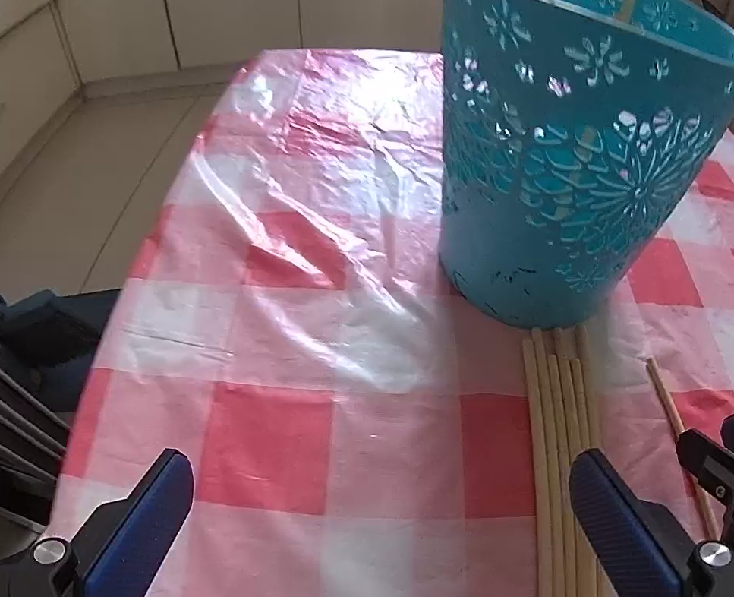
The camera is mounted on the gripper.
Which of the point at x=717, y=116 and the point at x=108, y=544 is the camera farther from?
The point at x=717, y=116
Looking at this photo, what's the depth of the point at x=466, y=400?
About 7.9 in
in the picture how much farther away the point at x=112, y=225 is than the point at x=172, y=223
About 24.6 in
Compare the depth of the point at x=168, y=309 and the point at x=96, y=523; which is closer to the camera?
The point at x=96, y=523
